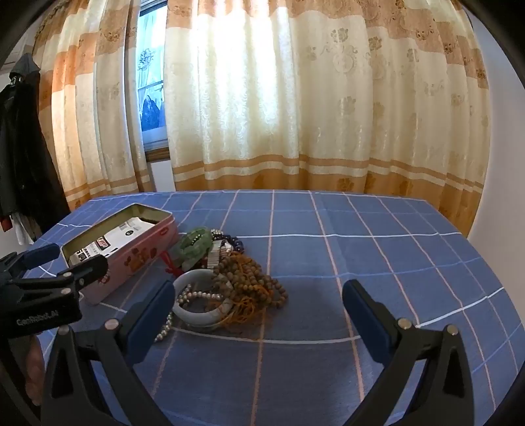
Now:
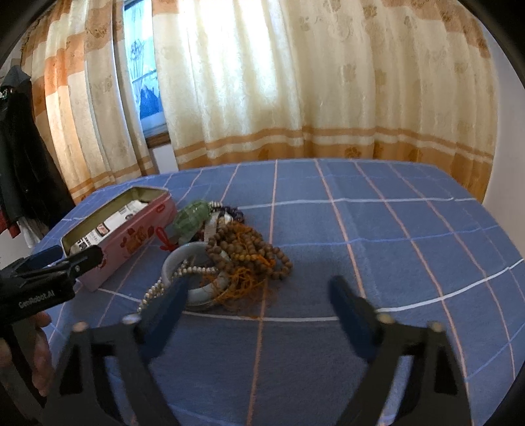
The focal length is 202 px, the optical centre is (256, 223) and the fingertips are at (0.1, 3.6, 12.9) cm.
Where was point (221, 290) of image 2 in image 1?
[225, 315]
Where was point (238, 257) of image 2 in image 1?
[242, 286]
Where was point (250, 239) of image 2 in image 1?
[251, 270]
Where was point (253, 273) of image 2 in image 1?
[254, 301]
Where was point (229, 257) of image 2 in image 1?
[232, 285]
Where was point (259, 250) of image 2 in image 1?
[259, 280]
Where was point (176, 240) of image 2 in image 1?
[179, 264]
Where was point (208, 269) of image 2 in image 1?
[213, 295]
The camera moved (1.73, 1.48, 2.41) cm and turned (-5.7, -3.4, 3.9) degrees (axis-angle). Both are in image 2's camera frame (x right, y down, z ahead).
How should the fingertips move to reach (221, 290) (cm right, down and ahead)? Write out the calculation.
In image 1: (225, 315)
Lens distortion: small
Without the rotation = (225, 315) rotated by (5.7, 3.4, -3.9) degrees = (243, 293)
Disparity in x = 243 - 221 = 22 px
Pixels from centre = 243 - 256 = -13 px
Depth = (focal length * move right - pixels from centre * move ahead) / disparity = (202 * 1.73 - (-13) * 2.41) / 22 = (349.46 - (-31.33)) / 22 = 380.79 / 22 = 17.3 cm
Right of the camera ~ -3.1 cm
Down from the camera ~ 6.1 cm
From the fingertips = (right, down, depth) - fingertips = (-3.1, 6.1, 17.3) - (0.1, 3.6, 12.9) = (-3.2, 2.5, 4.4) cm
Would closing now pinch that exact spot? no
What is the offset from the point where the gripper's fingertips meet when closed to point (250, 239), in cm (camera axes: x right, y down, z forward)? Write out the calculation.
In image 1: (251, 270)
Lens distortion: too large to triangulate
Depth by eye ~ 21.5 cm
Right of the camera = (x - centre x) * depth / focal length = (250 - 256) * 21.5 / 202 = -0.6 cm
Down from the camera = (y - centre y) * depth / focal length = (239 - 223) * 21.5 / 202 = 1.7 cm
From the fingertips = (right, down, depth) - fingertips = (-0.6, 1.7, 21.5) - (0.1, 3.6, 12.9) = (-0.7, -1.9, 8.6) cm
Would closing now pinch that exact spot? no
